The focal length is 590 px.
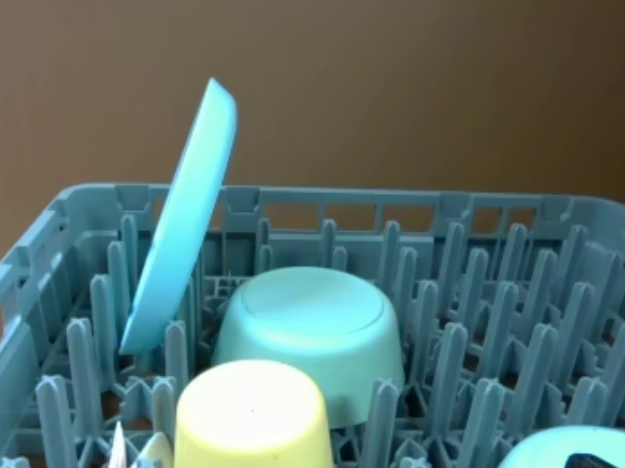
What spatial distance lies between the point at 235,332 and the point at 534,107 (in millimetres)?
444

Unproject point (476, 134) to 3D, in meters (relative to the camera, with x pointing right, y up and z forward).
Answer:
(0.169, 0.103, 0.623)

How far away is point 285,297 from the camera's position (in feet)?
1.114

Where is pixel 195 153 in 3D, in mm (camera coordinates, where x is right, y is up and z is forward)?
(-60, 40, 297)

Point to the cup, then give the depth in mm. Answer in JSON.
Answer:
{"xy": [256, 467], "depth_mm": 199}

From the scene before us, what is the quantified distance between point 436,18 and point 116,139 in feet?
1.089

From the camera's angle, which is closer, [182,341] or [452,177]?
[182,341]

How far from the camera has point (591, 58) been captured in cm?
60.9

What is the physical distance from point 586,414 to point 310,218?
0.953ft

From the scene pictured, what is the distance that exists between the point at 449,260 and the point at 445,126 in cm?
16.7

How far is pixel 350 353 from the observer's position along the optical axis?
30.5 cm

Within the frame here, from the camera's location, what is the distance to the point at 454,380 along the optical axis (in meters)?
0.345

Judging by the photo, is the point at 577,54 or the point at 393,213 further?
the point at 577,54

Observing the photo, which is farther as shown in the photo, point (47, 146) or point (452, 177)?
point (452, 177)

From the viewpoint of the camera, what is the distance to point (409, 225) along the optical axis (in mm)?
540

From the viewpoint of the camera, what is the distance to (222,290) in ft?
1.616

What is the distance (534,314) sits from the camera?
1.601 feet

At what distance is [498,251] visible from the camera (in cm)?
53.4
